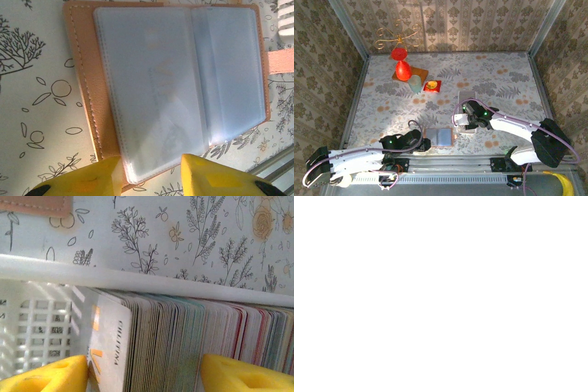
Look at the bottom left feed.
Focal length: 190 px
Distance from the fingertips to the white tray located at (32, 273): 6 cm.
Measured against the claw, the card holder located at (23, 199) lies left.
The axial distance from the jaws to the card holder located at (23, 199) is 4 cm.
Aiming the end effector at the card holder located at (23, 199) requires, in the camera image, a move up.
